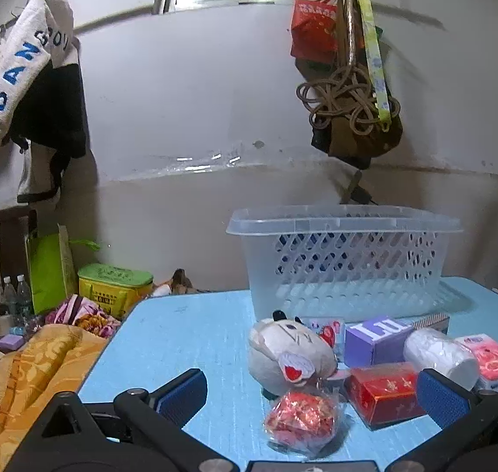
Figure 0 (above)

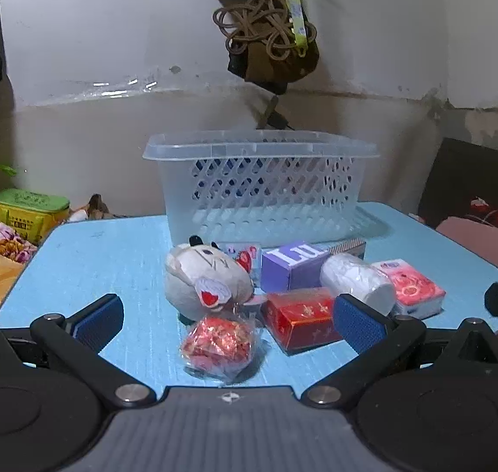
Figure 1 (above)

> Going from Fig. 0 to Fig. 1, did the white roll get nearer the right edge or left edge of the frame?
Left edge.
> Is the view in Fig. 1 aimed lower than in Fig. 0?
Yes.
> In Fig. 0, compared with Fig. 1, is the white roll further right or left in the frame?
Right.
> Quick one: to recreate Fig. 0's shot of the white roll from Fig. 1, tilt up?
Yes.
